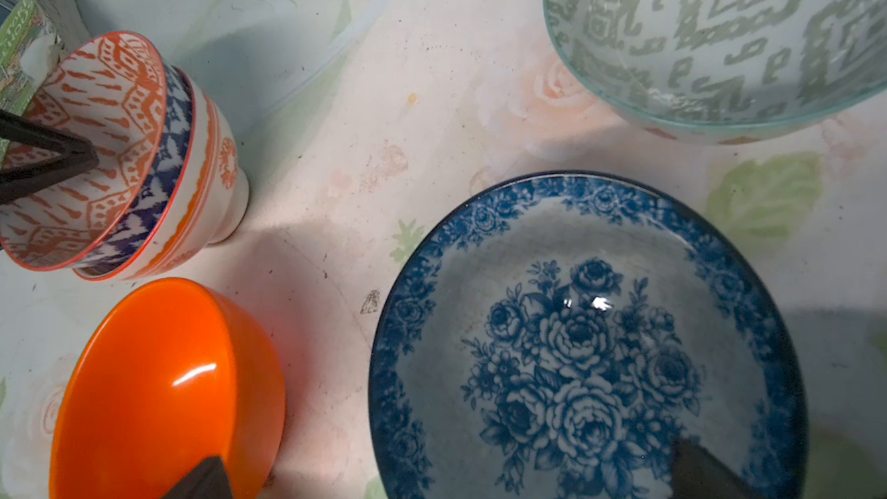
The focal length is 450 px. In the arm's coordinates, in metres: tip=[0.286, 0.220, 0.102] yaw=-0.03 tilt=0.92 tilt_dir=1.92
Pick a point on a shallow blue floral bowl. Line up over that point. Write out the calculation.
Shallow blue floral bowl: at (579, 333)
Going straight down, the gripper lands at: (541, 442)
Gap right in the image ~ 0.016 m
Gap up in the image ~ 0.035 m
Image right, in the arm's axes = (cos(yaw), sin(yaw)) = (cos(-0.03), sin(-0.03)) = (1.000, -0.030)
Image up, in the arm's axes = (-sin(yaw), cos(yaw)) = (0.030, 1.000)
Move = gap right * image right + gap up * image up = 0.016 * (1.000, -0.030) + 0.035 * (0.030, 1.000) = (0.017, 0.035) m
New position = tip + move = (0.286, 0.220) + (0.017, 0.035) = (0.303, 0.255) m
Length of the move = sqrt(0.017**2 + 0.035**2) = 0.039 m
Lined up before moving (within 0.02 m)? 0.039 >= 0.02, so no
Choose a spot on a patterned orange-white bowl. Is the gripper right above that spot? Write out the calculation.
Patterned orange-white bowl: at (101, 98)
Going straight down, the gripper lands at: (541, 442)
Gap right in the image ~ -0.221 m
Gap up in the image ~ 0.158 m
Image right, in the arm's axes = (cos(yaw), sin(yaw)) = (cos(-0.03), sin(-0.03)) = (1.000, -0.030)
Image up, in the arm's axes = (-sin(yaw), cos(yaw)) = (0.030, 1.000)
Move = gap right * image right + gap up * image up = -0.221 * (1.000, -0.030) + 0.158 * (0.030, 1.000) = (-0.216, 0.165) m
New position = tip + move = (0.286, 0.220) + (-0.216, 0.165) = (0.070, 0.385) m
Length of the move = sqrt((-0.216)**2 + 0.165**2) = 0.272 m
Lined up (within 0.02 m)? 0.272 >= 0.02, so no
